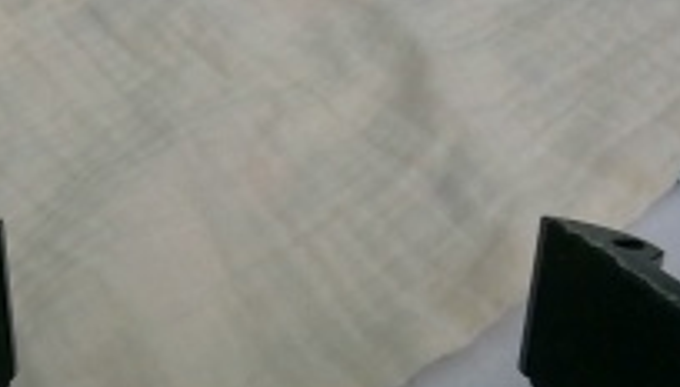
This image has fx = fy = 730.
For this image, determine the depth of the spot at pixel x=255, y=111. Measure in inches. I'd estimate 7.3 in.
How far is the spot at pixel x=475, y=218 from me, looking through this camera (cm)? Somewhere near 16.9 cm.
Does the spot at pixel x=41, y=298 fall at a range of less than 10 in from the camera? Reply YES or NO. YES
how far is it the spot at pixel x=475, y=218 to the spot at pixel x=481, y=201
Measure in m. Close to 0.005 m.
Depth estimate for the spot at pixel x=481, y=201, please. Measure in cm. I'd say 17.2 cm.
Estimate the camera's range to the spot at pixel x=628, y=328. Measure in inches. It's roughly 3.4 in from the lens.
